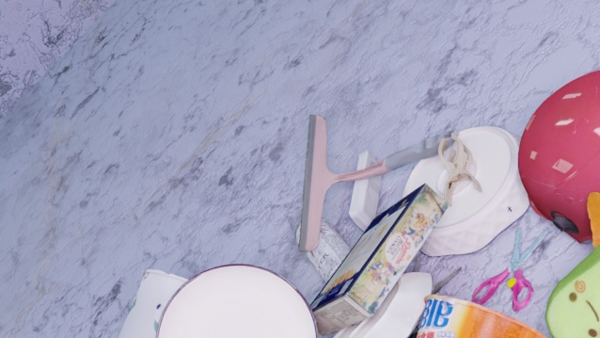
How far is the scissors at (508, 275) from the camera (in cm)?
105.3
